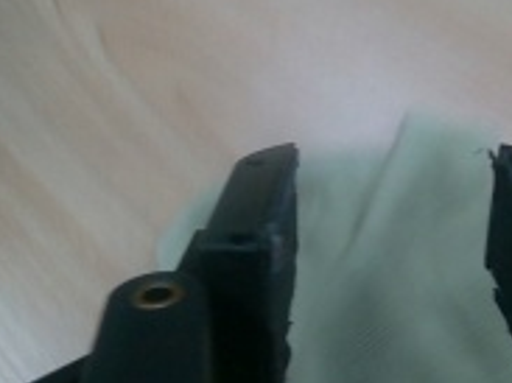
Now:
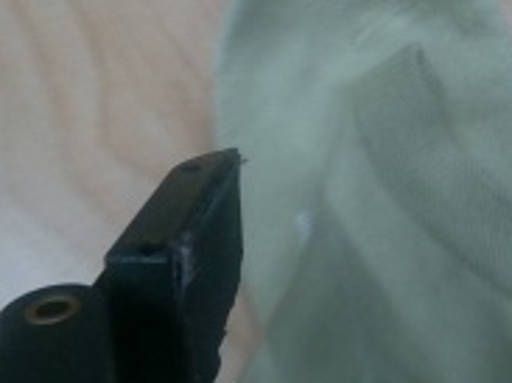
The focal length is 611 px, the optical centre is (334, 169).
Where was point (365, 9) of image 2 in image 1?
out of view
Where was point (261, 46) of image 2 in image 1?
out of view
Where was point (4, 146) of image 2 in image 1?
out of view
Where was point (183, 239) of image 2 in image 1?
on the gripper
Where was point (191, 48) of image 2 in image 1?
out of view
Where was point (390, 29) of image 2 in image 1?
out of view
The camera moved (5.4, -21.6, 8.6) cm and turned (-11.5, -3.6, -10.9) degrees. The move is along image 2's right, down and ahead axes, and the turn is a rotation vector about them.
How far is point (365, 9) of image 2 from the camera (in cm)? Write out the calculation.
Match in image 1: out of view, so can't triangulate
Estimated depth ~ 14.3 cm
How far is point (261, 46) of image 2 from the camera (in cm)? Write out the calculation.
Match in image 1: out of view, so can't triangulate
Estimated depth ~ 13.6 cm
